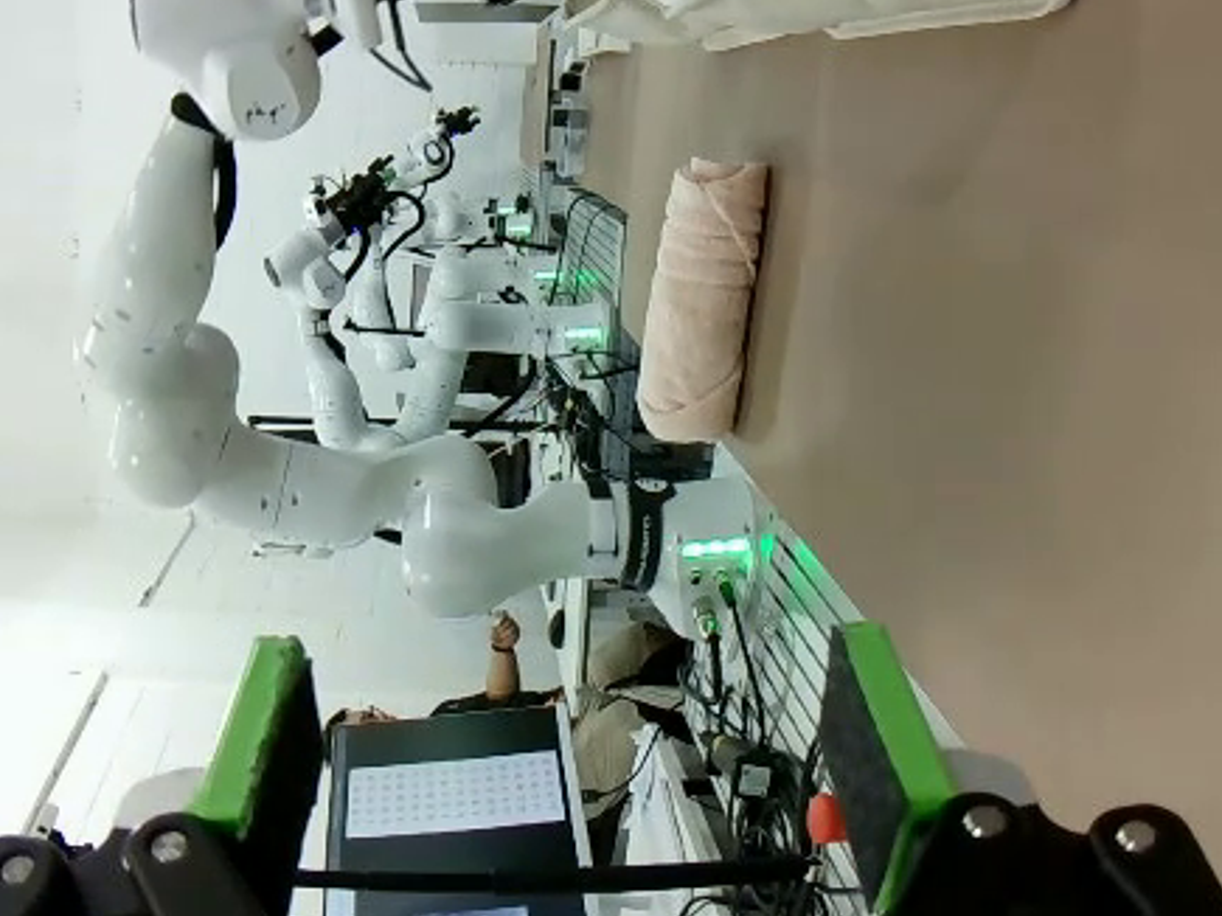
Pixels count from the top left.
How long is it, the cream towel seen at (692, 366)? 8.2 in.
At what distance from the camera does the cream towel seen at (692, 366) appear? 29.7 in.
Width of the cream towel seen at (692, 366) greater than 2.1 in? Yes.
